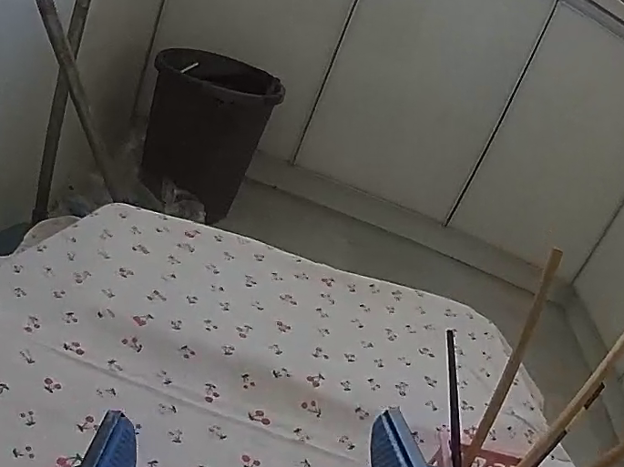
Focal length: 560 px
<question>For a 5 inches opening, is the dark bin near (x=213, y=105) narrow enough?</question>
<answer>no</answer>
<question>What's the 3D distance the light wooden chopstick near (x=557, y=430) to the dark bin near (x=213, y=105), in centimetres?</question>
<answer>The distance is about 81.2 centimetres.</answer>
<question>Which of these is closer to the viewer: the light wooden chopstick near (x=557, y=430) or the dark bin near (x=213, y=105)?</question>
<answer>The light wooden chopstick is closest.</answer>
